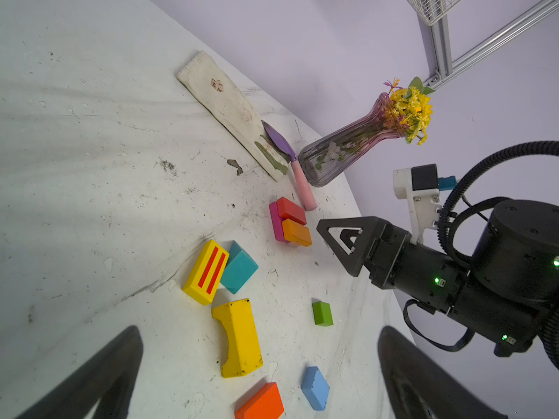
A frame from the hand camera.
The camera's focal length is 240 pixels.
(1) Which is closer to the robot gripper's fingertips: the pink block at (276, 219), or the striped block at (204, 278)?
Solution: striped block
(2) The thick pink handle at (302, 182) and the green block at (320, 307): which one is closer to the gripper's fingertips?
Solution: green block
